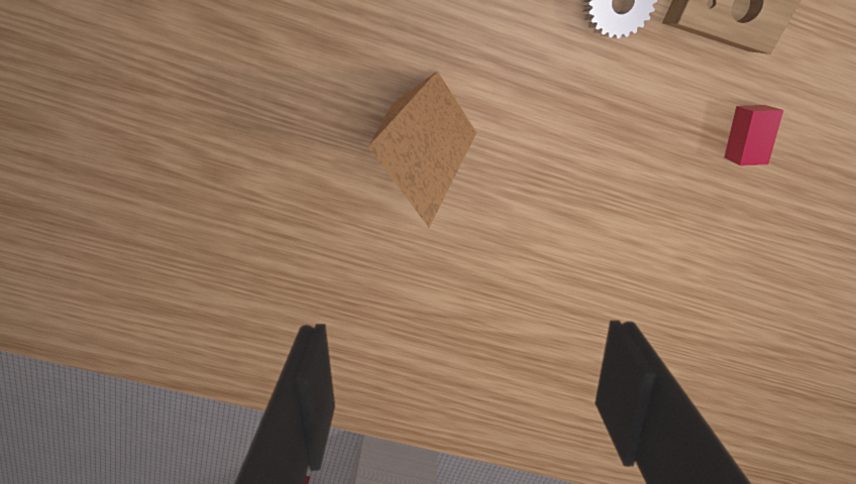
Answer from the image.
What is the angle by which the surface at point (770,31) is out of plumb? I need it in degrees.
90 degrees

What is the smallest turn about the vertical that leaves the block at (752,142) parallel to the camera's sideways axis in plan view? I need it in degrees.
87 degrees

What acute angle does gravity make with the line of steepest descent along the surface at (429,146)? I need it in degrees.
18 degrees

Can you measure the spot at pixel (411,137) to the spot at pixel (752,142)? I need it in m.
0.234 m

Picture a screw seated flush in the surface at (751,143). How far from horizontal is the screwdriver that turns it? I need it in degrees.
89 degrees

